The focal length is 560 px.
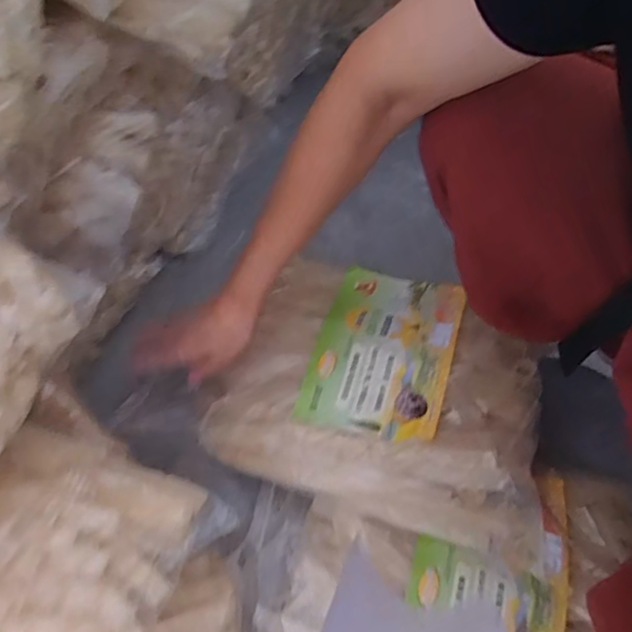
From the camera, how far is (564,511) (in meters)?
0.558

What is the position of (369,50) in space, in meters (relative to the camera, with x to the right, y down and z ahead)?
(0.038, -0.186, 0.393)

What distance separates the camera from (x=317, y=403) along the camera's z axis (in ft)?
1.837

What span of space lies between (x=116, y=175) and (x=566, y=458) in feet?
1.879

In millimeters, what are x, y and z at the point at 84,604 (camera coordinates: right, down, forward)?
(-167, 208, 406)

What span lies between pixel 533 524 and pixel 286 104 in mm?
606

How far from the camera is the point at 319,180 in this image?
0.442m

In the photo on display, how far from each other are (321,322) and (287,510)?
7.95 inches

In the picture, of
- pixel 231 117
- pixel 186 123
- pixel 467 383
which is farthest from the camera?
pixel 231 117

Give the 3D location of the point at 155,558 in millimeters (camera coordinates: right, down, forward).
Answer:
(-126, 189, 439)

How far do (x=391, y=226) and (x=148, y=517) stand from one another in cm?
51.5

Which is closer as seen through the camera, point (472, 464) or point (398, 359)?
point (472, 464)

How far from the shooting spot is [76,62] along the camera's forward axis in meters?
0.455

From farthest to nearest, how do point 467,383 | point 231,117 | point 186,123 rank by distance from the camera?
1. point 231,117
2. point 186,123
3. point 467,383

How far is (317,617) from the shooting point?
507 mm

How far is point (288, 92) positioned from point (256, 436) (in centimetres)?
48.2

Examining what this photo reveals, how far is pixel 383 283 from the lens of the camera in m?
0.648

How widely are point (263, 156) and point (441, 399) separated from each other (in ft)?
1.474

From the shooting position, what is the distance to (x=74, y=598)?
405 millimetres

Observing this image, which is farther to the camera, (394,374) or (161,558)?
(394,374)

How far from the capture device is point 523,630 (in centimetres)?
49.2

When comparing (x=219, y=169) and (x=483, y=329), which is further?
(x=219, y=169)

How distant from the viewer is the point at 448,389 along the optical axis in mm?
546
